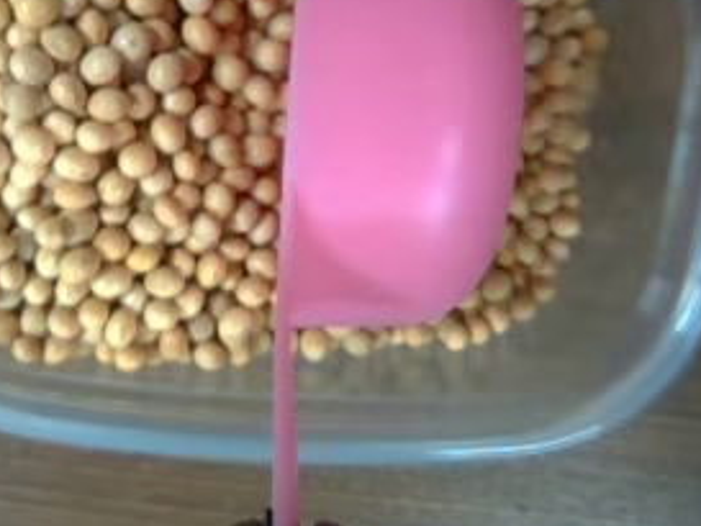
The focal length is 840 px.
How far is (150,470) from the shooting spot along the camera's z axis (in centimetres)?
22.8

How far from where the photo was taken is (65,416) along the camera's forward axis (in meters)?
0.146

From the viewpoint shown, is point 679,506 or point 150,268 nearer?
point 150,268

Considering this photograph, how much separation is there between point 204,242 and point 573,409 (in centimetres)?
7.7

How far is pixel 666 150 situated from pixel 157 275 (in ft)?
0.326

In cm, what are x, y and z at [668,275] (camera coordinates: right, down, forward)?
(5.9, 0.2, 15.8)

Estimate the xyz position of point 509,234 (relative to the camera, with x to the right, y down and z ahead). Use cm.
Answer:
(3.5, -0.6, 18.8)

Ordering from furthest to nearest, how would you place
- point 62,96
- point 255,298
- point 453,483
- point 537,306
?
1. point 453,483
2. point 537,306
3. point 255,298
4. point 62,96

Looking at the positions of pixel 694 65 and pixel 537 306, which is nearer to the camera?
pixel 694 65

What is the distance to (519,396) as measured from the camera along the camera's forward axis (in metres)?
0.163

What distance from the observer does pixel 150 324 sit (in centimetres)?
15.6

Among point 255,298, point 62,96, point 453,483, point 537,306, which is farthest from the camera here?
point 453,483

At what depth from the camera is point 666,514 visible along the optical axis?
9.93 inches

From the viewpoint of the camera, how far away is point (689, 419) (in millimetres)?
246

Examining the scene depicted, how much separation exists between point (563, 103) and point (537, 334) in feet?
0.166

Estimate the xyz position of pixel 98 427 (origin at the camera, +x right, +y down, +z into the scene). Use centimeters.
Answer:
(-4.5, 2.9, 14.6)

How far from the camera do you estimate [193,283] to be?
161 millimetres

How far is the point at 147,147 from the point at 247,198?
22mm

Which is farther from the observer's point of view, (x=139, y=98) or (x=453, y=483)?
(x=453, y=483)

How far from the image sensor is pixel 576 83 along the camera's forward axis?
0.185 metres

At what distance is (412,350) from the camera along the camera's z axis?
18.1 cm

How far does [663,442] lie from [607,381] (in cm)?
10.0
